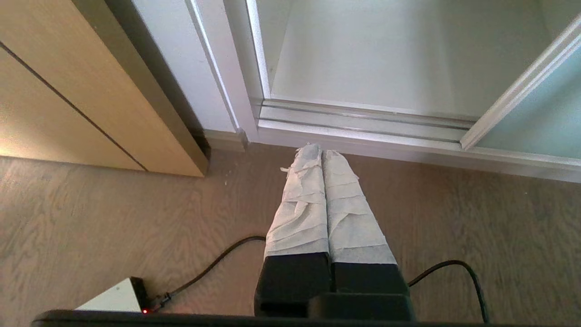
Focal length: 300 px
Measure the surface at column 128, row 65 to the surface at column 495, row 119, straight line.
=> 0.704 m
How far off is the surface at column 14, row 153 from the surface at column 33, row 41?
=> 0.569 m
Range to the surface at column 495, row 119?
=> 0.628 m
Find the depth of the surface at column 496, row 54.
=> 0.858 m
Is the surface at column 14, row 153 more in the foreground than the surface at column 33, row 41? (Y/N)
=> N
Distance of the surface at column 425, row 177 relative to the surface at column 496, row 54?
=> 0.435 m
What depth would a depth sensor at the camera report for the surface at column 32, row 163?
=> 0.827 m
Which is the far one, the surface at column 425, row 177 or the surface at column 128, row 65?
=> the surface at column 425, row 177
